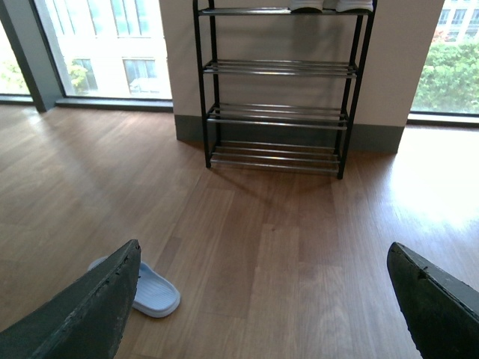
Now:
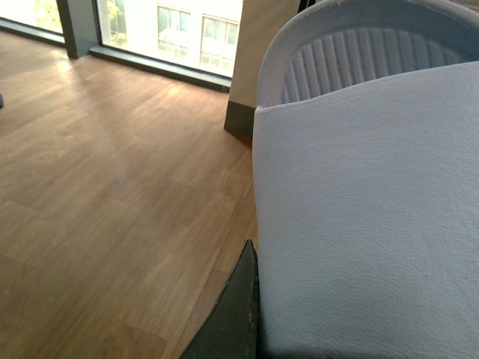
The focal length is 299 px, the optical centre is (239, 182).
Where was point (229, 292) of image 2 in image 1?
on the gripper
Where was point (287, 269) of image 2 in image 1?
moved
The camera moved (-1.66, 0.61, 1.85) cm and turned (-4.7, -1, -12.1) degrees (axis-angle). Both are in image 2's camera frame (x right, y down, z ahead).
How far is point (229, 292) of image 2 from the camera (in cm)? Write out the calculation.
In image 1: it moves with the camera, so can't triangulate
Depth ≈ 7.1 cm
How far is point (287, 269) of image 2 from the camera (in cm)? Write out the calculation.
In image 1: it moved, so can't triangulate
Depth ≈ 7.1 cm
